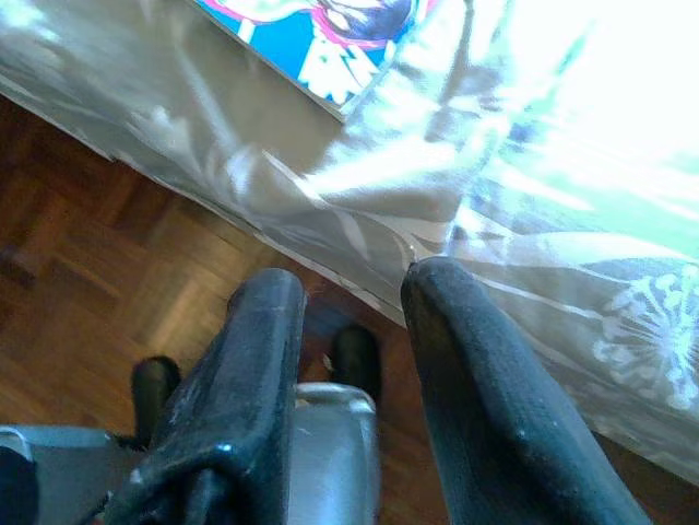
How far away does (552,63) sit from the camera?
0.691ft

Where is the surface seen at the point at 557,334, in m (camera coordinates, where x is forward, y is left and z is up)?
(0.248, -0.122, -0.045)

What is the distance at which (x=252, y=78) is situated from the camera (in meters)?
0.23

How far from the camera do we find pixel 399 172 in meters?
0.22

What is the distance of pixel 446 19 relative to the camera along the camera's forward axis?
0.676ft

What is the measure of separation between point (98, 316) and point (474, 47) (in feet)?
2.31

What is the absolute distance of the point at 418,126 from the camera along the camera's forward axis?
21.6 centimetres

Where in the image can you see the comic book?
[329, 33]

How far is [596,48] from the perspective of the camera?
0.689 feet

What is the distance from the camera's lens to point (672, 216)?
0.687 ft

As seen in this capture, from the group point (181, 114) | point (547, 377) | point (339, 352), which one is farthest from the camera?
point (339, 352)

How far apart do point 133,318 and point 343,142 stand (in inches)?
23.79

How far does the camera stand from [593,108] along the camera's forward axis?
21.1cm

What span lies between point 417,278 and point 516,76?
164 millimetres

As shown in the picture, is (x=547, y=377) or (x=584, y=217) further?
(x=584, y=217)

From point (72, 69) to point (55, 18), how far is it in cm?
2.8

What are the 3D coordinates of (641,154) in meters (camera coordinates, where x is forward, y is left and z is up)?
(0.210, -0.144, 0.049)

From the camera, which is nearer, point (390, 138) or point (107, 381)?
point (390, 138)
